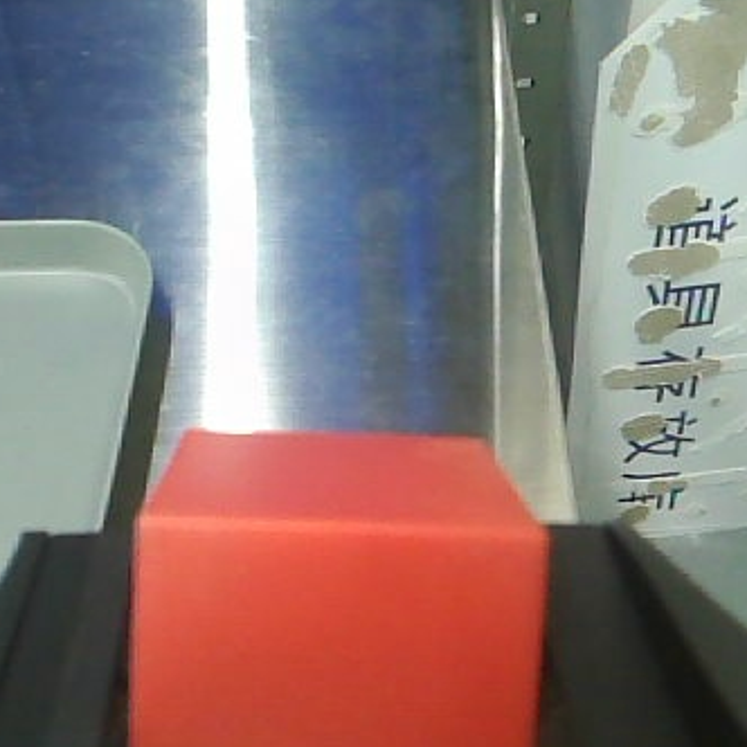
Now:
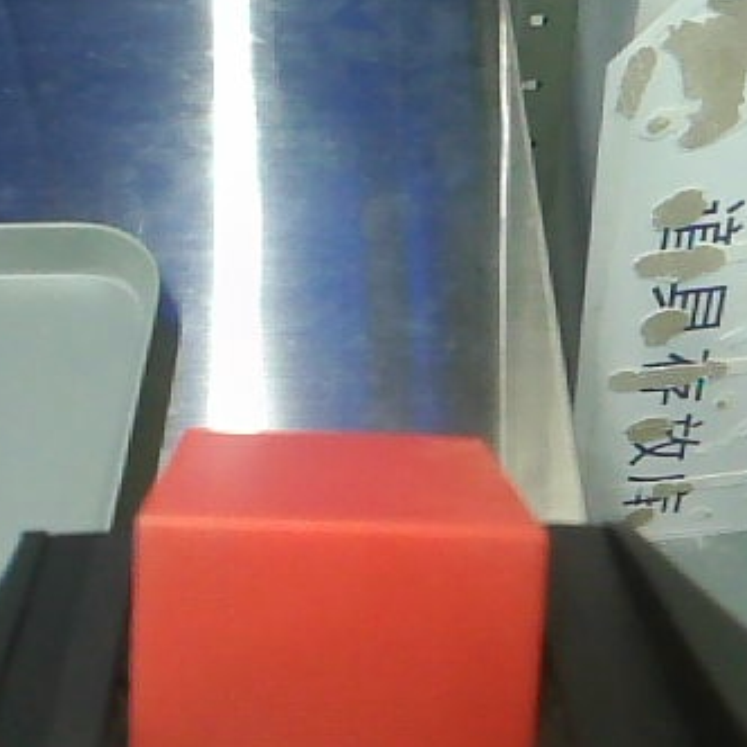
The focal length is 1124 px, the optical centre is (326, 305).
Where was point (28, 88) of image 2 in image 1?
[21, 87]
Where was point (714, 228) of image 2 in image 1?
[707, 225]
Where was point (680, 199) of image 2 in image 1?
[674, 196]
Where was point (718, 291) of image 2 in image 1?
[712, 288]
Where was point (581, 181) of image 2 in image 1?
[575, 178]
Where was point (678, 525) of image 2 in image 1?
[673, 522]
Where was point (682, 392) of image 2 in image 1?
[676, 390]
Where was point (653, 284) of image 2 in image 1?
[647, 281]
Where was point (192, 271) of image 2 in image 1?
[185, 267]
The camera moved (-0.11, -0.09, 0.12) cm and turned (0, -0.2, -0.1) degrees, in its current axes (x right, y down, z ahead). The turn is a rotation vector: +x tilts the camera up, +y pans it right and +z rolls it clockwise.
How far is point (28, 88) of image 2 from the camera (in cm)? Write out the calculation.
In image 1: (21, 87)
Lens distortion: small
With the camera's turn undone = (21, 87) rotated by (0, 0.2, 0.1) degrees = (26, 87)
Disparity in x = 26 - 28 = -2 px, too small to triangulate
Depth ≈ 47.1 cm
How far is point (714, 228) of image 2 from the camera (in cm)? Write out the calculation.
In image 1: (707, 225)
Lens distortion: small
With the camera's turn undone = (707, 225) rotated by (0, 0.2, 0.1) degrees = (712, 226)
Disparity in x = 712 - 714 = -2 px, too small to triangulate
Depth ≈ 88.9 cm
